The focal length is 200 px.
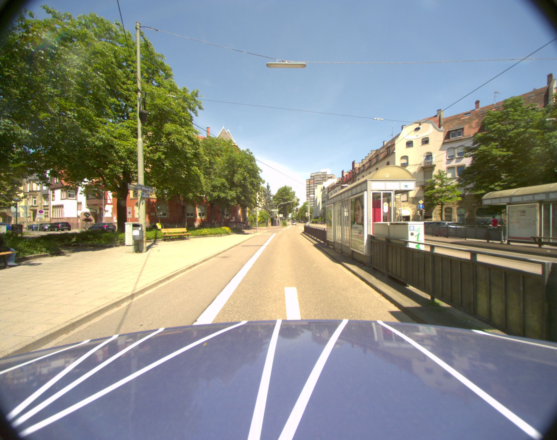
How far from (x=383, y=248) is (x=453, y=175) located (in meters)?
41.1

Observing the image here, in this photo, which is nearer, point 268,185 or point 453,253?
point 453,253

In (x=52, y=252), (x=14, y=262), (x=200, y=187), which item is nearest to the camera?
(x=14, y=262)

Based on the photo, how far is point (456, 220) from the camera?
3364 centimetres

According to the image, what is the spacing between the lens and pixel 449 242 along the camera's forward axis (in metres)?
12.5

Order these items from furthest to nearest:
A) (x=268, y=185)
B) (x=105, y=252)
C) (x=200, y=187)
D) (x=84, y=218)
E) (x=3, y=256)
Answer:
(x=268, y=185), (x=84, y=218), (x=200, y=187), (x=105, y=252), (x=3, y=256)

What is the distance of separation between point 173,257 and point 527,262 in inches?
554

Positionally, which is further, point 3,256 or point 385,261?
point 3,256

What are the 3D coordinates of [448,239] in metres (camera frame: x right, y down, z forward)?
(12.46, 1.26, 14.40)

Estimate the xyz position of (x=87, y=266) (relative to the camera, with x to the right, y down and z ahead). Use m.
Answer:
(-6.43, 1.49, 6.54)

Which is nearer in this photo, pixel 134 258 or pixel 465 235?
pixel 134 258

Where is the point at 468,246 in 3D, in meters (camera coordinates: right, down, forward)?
(10.55, 1.33, 10.92)

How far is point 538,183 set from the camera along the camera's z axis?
16.0 metres

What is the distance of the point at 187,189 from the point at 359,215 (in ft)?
55.1

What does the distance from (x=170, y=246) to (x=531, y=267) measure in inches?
627

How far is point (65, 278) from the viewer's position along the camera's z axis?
5301 mm

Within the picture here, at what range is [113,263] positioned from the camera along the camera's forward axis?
7086 mm

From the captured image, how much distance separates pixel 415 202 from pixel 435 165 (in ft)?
22.8

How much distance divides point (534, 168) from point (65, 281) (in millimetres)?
30544

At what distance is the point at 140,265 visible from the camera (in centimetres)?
709

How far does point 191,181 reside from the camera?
1613 cm

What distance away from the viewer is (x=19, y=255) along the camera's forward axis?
6.61 m

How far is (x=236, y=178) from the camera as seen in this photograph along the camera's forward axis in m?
20.4
